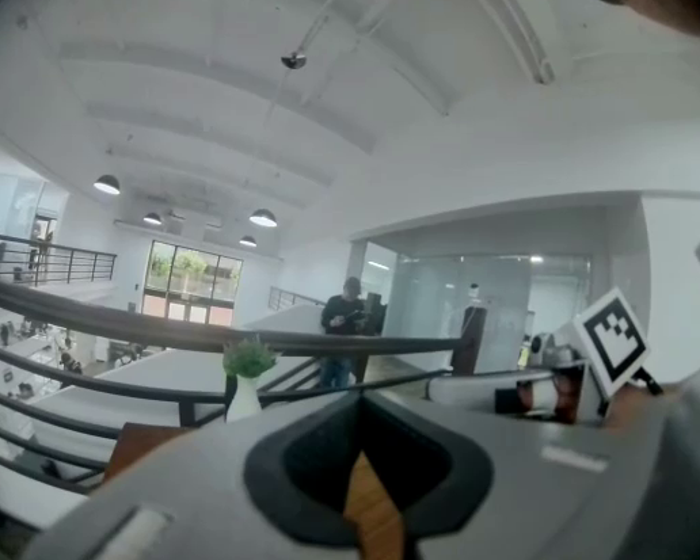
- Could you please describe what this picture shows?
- It shows a wide-angle view from an upper level of a bright white building with dark railings, hanging lamps, a potted plant, a square black-and-white marker and a person standing in the background.
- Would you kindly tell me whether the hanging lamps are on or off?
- The hanging lamps are on.
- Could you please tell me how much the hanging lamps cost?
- I can't tell the price of the lamps from the photo.
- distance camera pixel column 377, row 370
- ~3.57 m.
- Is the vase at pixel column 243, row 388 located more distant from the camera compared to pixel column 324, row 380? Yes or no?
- No.
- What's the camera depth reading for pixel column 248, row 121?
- ~2.87 m.
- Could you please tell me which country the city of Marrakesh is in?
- Marrakesh is in Morocco.
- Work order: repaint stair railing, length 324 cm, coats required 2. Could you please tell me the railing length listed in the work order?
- The listed railing length is 324 cm.
